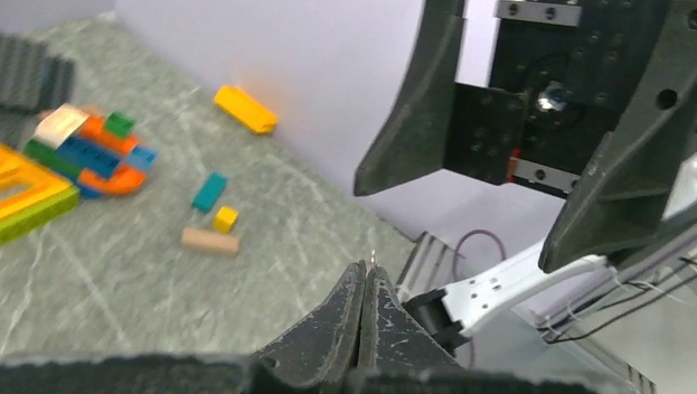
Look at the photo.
The distance from the camera to the point at <305, 246> is 76.7 cm.
Of the point at <243, 0> and the point at <86, 338>, the camera is closer to the point at <86, 338>.
The camera is separated from the point at <622, 293> by 77.8 cm.
Along the camera's viewing axis, the point at <484, 39> is 70.0 cm out.
